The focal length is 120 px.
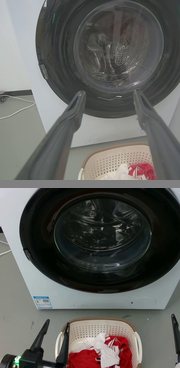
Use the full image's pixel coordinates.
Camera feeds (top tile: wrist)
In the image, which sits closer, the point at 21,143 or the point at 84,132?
the point at 84,132

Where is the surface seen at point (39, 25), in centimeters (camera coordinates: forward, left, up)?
(34.1, 13.3, 17.1)

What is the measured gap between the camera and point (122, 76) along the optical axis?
0.498m

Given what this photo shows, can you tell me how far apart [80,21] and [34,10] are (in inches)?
4.79

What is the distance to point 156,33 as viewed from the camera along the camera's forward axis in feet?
1.224

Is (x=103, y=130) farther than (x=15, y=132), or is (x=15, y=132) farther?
(x=15, y=132)

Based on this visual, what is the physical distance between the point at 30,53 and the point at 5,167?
0.584 m

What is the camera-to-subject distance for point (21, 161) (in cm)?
66.0

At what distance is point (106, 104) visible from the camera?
0.489m

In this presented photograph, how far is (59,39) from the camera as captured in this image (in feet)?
1.200

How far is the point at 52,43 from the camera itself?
1.199 ft

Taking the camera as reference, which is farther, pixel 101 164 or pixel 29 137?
pixel 29 137

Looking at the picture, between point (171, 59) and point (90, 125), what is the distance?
1.442 feet

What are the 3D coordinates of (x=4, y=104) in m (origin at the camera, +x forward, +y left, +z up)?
(1.128, 0.691, -0.121)

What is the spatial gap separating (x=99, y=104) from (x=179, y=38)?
36.7 cm

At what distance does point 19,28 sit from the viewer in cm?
36.7

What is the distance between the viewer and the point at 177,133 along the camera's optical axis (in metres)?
0.652
